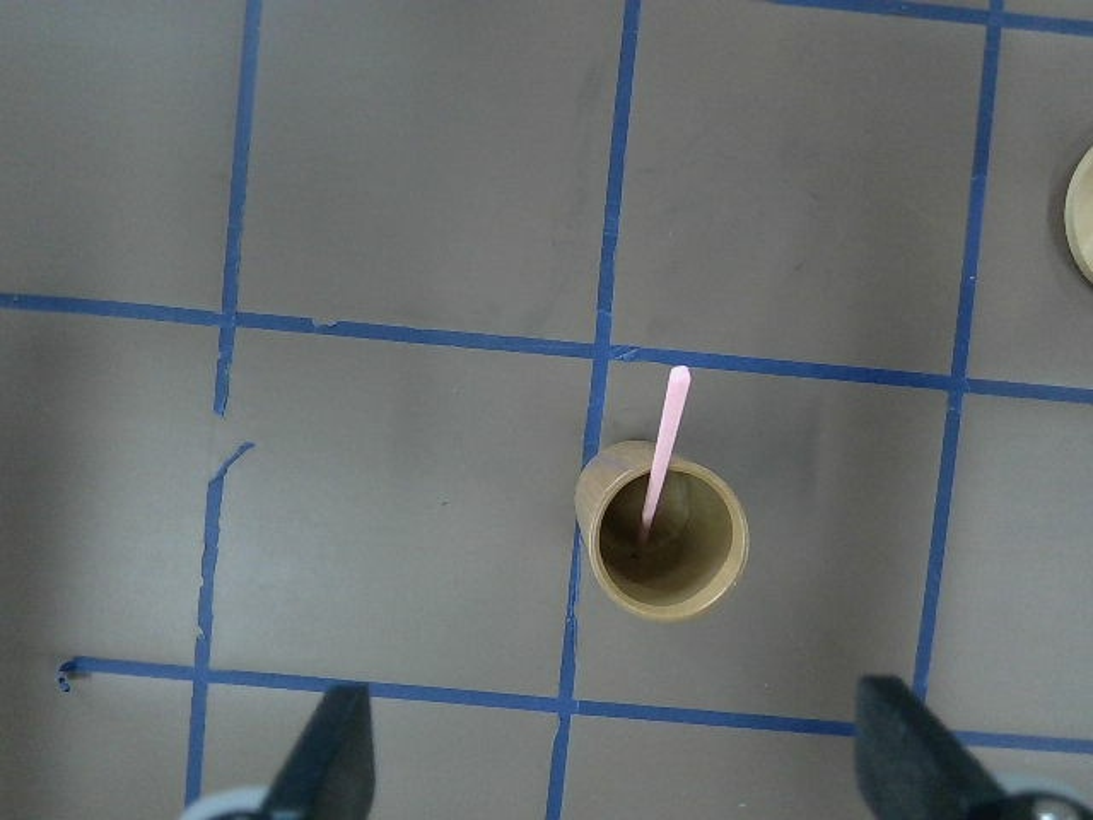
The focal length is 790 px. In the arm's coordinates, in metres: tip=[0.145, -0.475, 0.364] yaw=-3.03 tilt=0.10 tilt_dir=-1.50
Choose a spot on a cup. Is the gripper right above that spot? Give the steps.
Cup: at (673, 576)
Going straight down, the gripper lands at: (568, 501)
Error right in the image ≈ 0.058 m
Error up in the image ≈ -0.037 m
Image right, in the arm's axes = (cos(yaw), sin(yaw)) = (cos(-3.03), sin(-3.03)) = (-0.994, -0.111)
Image up, in the arm's axes = (-sin(yaw), cos(yaw)) = (0.111, -0.994)
Move = error right × image right + error up × image up = 0.058 × (-0.994, -0.111) + (-0.037) × (0.111, -0.994) = (-0.062, 0.030) m
Goal = tip + move = (0.145, -0.475) + (-0.062, 0.030) = (0.083, -0.445) m
Distance to move = √((-0.062)² + 0.030²) = 0.069 m
Lined up (within 0.02 m)? 0.069 ≥ 0.02, so no
